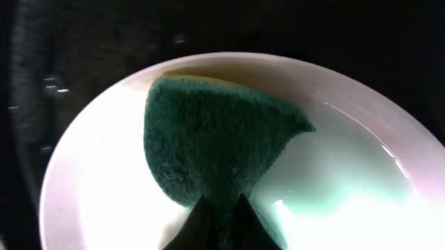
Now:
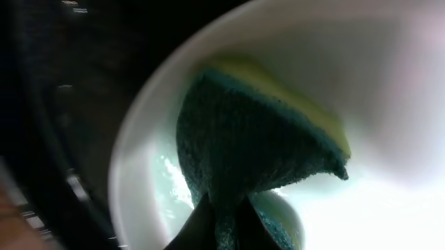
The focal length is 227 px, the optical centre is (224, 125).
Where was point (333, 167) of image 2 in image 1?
on the gripper
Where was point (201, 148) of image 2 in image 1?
moved
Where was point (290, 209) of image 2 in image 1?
out of view
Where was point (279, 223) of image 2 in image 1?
out of view
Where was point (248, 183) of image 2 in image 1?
on the gripper
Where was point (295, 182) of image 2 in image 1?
on the gripper
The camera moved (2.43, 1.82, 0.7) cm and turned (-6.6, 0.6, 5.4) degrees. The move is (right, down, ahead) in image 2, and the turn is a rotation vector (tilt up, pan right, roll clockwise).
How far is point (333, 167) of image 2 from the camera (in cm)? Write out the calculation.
Same point in image 1: it moves with the camera, so can't triangulate
Estimated depth: about 9.5 cm
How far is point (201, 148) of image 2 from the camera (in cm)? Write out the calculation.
Same point in image 1: it moved, so can't triangulate
Estimated depth: about 8.7 cm
